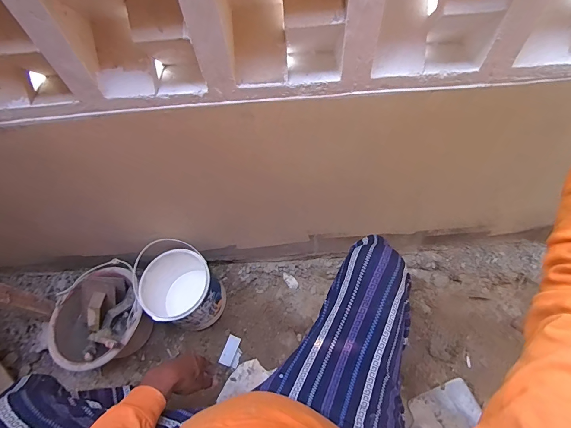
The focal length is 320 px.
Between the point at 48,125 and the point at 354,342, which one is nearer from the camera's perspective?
the point at 354,342

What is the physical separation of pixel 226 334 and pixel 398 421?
0.585 m

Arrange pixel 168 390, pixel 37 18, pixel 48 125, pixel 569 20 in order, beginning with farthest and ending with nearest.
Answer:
pixel 48 125 > pixel 168 390 > pixel 569 20 > pixel 37 18

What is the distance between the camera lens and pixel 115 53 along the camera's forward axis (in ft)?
1.605

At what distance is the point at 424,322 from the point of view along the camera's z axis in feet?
3.312

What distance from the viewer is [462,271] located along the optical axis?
976mm

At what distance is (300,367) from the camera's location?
1.800 feet

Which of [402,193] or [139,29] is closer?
[139,29]

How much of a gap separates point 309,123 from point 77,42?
568 mm

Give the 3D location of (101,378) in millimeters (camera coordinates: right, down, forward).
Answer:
(-507, 453, 880)

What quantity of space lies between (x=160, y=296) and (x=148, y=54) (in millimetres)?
702

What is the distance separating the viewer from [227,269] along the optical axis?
1.034 metres

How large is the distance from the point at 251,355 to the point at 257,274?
242 mm

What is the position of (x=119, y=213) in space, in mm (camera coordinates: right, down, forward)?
(-537, -2, 1034)

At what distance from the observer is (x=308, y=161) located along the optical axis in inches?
36.48

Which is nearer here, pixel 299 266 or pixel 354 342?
pixel 354 342

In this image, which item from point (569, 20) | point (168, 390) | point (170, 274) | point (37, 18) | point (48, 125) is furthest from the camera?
point (170, 274)

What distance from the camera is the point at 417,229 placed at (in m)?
0.894

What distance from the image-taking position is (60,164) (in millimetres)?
825

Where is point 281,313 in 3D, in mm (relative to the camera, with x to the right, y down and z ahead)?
(-11, 312, 999)

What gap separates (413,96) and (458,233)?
0.403m

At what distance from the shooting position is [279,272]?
1.022 meters

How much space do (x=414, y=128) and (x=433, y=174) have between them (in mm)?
133
